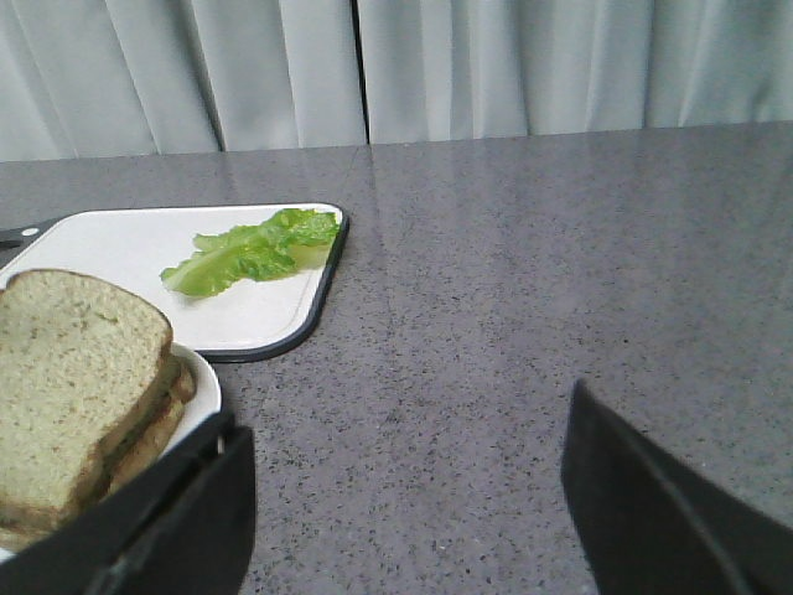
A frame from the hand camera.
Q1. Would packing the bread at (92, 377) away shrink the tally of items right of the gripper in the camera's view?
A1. no

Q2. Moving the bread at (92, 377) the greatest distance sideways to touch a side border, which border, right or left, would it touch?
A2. right

